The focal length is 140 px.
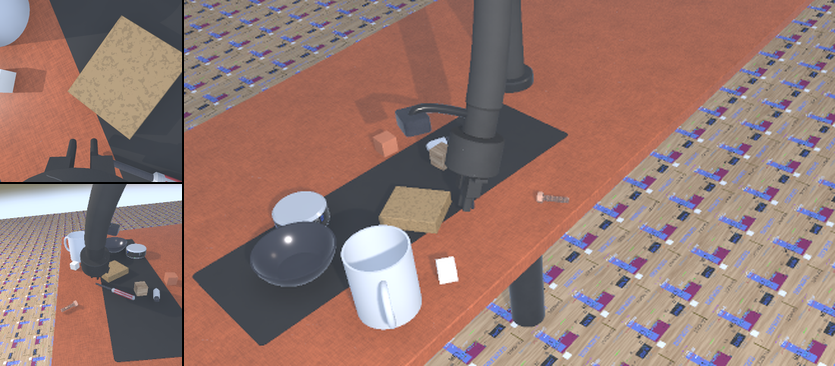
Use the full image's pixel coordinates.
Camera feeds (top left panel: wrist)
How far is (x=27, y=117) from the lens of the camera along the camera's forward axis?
0.594ft

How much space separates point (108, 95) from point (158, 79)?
4.9 centimetres

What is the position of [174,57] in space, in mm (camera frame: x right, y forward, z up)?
(76, 127, 31)

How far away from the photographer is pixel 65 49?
17.4 centimetres

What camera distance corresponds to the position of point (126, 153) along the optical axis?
15.5 cm

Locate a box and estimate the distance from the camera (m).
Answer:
[128,76], 0.134 m

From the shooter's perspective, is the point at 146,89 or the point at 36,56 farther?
the point at 36,56

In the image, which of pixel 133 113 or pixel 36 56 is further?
pixel 36 56

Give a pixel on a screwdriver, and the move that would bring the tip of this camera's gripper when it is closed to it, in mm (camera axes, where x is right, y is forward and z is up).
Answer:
(145, 174), offset (62, -3, -31)

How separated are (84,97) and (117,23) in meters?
0.080

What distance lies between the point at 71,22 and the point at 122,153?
16.4cm

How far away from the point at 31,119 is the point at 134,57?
14.3 centimetres

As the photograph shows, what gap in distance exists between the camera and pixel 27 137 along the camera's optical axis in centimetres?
18.0

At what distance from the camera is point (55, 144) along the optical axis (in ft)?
0.565

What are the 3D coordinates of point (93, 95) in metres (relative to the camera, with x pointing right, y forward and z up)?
(0.003, 0.140, -0.005)

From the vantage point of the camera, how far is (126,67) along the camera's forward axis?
0.135m

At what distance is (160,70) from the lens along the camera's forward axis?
5.07 inches

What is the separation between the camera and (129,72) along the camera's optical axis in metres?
0.134
